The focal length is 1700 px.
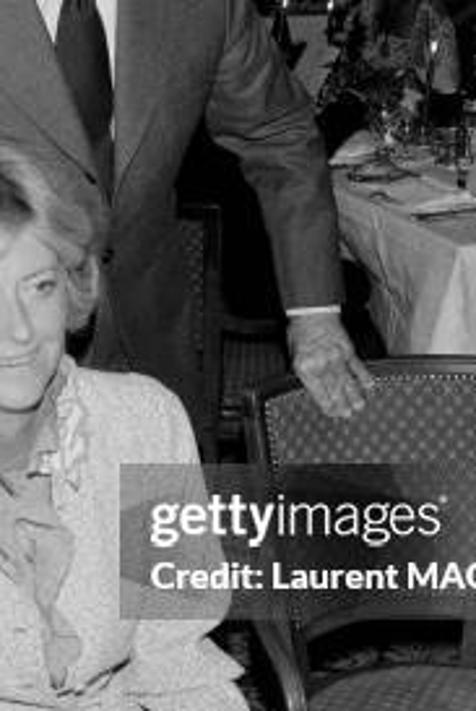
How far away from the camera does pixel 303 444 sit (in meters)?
2.61

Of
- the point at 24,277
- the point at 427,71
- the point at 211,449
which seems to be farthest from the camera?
the point at 427,71

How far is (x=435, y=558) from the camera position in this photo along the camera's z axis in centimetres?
276

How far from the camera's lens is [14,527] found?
77.7 inches

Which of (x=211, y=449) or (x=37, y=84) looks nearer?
(x=37, y=84)

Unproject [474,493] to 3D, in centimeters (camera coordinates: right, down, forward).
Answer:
(38, 22, 273)

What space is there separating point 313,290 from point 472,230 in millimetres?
1389

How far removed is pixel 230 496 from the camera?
292 cm

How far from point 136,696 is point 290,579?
56 centimetres

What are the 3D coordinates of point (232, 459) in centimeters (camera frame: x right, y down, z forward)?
(-1, 28, 458)

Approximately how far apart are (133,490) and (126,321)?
659 mm

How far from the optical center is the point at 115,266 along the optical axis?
8.72 feet

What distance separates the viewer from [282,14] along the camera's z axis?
7070 mm

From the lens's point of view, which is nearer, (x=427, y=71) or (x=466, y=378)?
(x=466, y=378)

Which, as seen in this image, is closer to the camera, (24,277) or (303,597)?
(24,277)

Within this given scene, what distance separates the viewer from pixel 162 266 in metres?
2.74

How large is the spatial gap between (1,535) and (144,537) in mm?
198

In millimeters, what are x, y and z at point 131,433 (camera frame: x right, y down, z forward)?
(-132, 96, 2112)

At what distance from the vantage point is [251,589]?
253cm

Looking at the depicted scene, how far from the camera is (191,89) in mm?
2665

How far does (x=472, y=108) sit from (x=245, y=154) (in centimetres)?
248

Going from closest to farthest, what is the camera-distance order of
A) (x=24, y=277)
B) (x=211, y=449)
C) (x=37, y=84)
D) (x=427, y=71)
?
1. (x=24, y=277)
2. (x=37, y=84)
3. (x=211, y=449)
4. (x=427, y=71)

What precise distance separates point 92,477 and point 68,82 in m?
0.75
